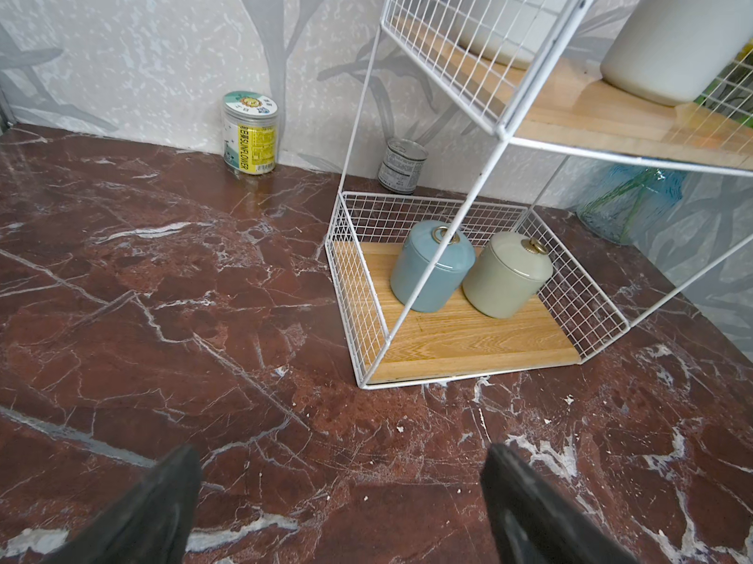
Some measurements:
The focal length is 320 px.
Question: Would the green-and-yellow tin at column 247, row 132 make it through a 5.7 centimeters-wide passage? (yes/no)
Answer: No

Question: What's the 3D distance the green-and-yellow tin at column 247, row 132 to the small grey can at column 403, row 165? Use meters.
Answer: 0.255 meters

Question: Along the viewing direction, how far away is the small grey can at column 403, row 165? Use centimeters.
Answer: 53.9 centimeters

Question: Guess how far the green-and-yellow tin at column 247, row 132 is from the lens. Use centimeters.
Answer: 45.4 centimeters

